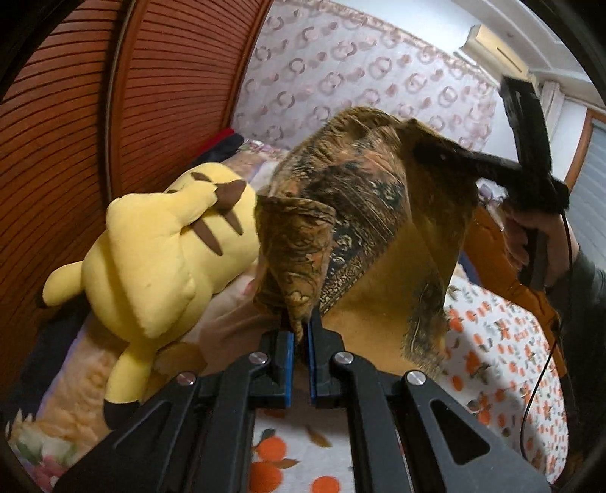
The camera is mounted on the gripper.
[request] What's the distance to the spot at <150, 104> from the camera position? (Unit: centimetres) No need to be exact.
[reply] Approximately 42 centimetres.
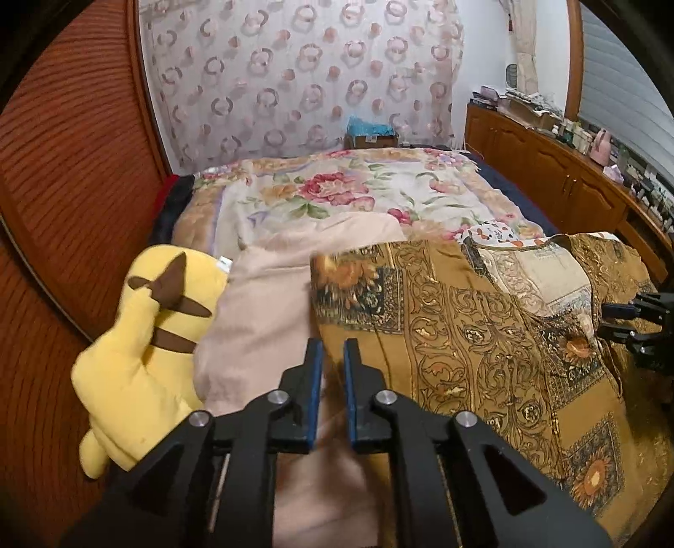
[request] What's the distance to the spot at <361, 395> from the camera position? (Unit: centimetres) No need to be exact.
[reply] Approximately 8 centimetres.
